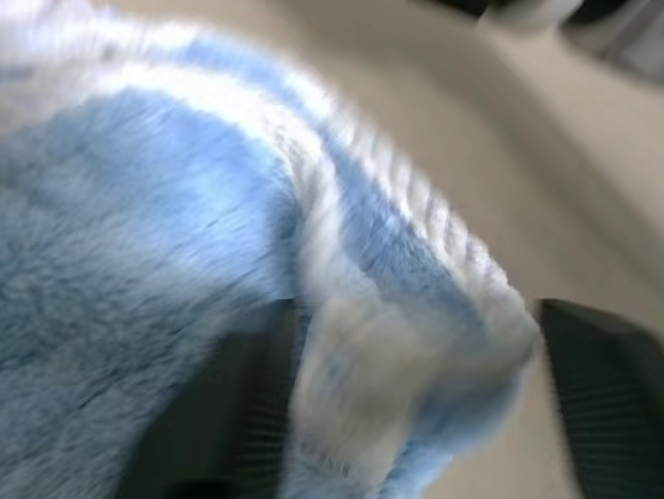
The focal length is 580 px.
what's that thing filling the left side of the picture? a fluffy blue and white cloth
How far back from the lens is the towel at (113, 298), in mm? About 91 mm.
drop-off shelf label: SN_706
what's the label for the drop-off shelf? SN_706
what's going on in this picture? a fuzzy blue and white cloth is bunched up between the dark gripper fingers, over a plain beige surface.
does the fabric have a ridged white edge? yes, it does
